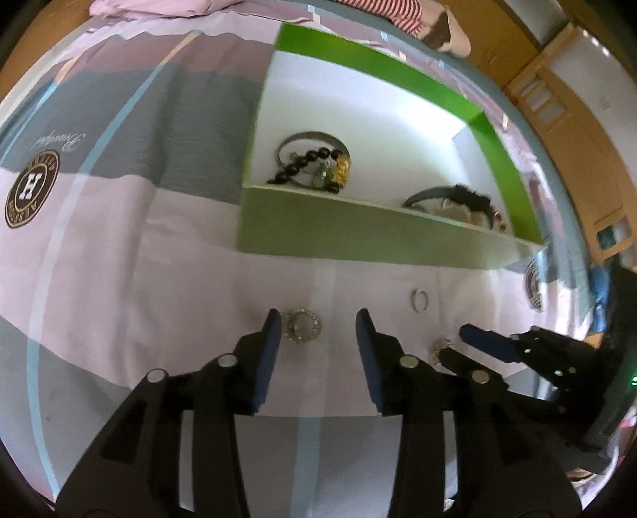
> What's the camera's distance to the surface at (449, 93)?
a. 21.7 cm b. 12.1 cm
a
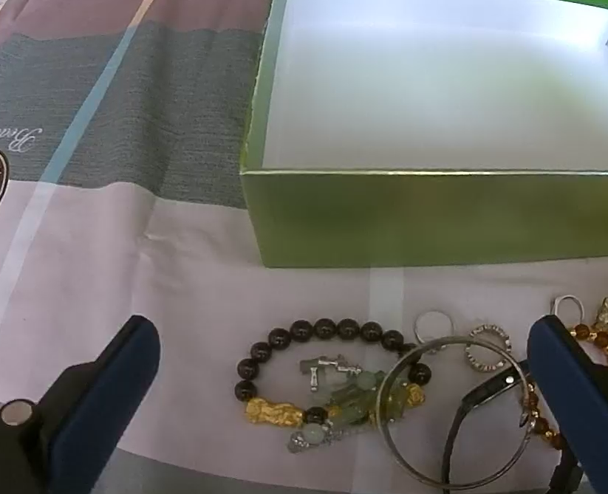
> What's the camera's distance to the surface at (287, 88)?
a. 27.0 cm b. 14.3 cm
a
